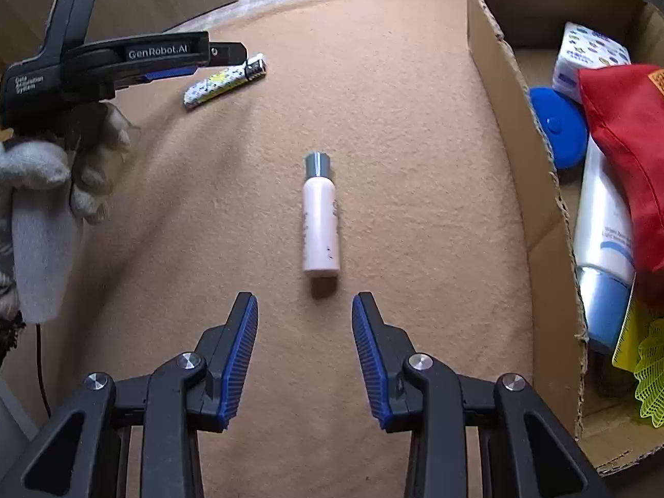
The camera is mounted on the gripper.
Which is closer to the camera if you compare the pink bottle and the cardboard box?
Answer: the cardboard box
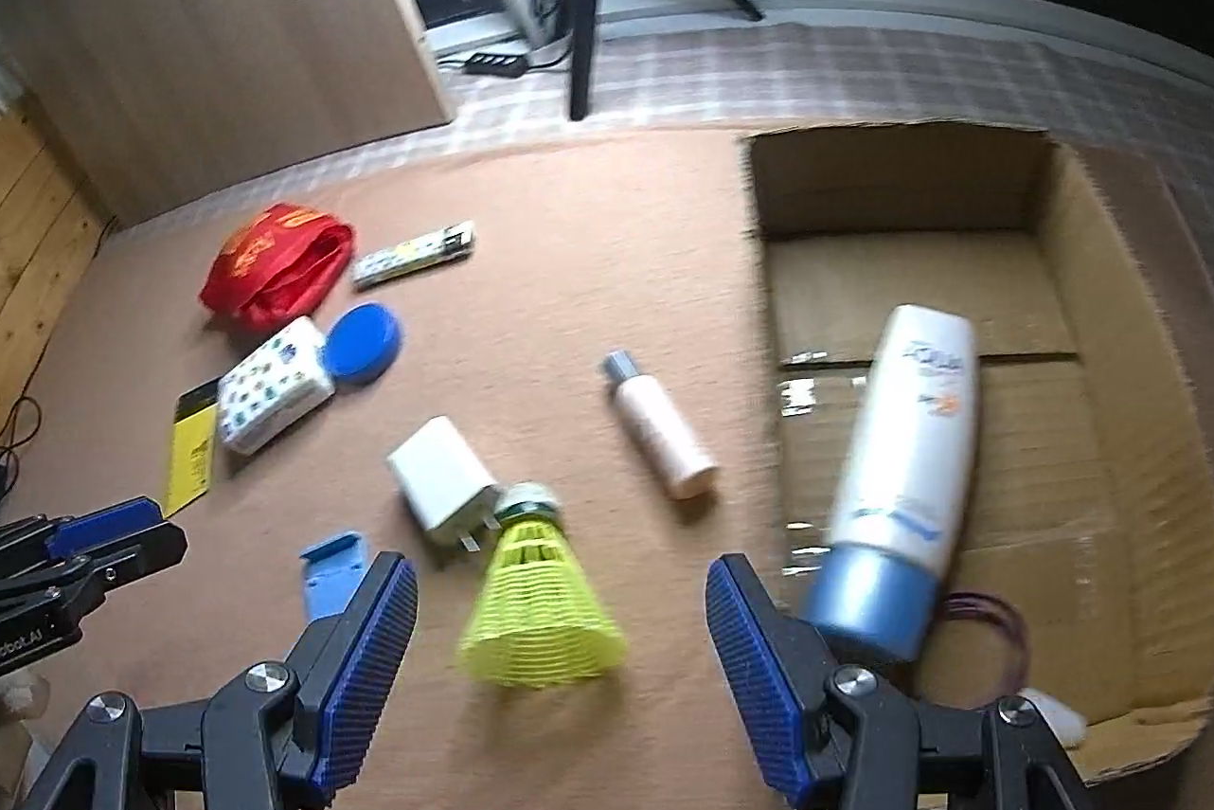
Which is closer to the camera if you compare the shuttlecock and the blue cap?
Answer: the shuttlecock
